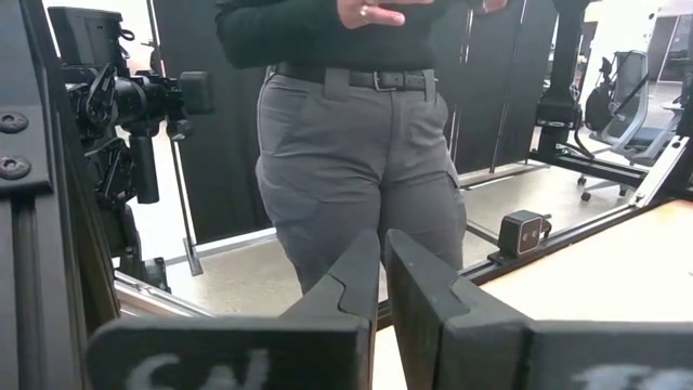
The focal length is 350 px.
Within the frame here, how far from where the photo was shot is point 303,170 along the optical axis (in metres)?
0.584

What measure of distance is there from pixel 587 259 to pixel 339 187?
14.31 inches

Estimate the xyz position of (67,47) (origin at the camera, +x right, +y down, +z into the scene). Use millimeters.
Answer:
(-293, -156, 367)

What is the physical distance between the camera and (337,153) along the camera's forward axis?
0.579 meters

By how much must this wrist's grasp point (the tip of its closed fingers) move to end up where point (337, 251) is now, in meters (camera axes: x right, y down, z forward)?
(-0.025, 0.082, 0.516)

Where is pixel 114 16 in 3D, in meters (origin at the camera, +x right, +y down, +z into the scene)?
(-0.266, -0.205, 0.401)

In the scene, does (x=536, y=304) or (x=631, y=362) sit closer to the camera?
(x=631, y=362)

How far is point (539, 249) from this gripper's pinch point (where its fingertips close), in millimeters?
445

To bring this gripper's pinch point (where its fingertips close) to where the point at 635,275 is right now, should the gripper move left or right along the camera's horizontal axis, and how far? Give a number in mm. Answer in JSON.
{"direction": "right", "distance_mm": 325}

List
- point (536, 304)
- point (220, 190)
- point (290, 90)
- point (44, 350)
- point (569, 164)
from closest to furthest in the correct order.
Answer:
point (44, 350), point (536, 304), point (290, 90), point (569, 164), point (220, 190)

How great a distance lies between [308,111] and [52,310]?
47.9cm

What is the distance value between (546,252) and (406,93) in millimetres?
321

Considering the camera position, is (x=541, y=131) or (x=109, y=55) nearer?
(x=109, y=55)

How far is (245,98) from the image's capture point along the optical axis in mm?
1463

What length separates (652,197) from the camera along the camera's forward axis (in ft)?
2.038

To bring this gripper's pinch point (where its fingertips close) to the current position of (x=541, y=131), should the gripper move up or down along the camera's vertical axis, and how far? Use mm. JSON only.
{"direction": "up", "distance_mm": 178}

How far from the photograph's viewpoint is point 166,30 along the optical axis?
1250 millimetres

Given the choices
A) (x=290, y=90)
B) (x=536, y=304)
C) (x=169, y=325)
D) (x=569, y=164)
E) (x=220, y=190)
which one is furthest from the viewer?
(x=220, y=190)

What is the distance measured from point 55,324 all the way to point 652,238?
644 millimetres

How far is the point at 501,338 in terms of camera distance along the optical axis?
0.140 feet

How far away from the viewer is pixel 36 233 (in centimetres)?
11.7

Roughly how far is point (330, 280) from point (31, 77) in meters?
0.148

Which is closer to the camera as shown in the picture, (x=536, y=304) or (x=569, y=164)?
(x=536, y=304)

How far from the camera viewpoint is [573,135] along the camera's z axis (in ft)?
2.785

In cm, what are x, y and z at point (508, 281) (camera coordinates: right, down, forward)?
(18.8, 9.9, 40.5)

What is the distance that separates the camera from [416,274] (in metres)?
0.076

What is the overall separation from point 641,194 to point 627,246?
23.2 centimetres
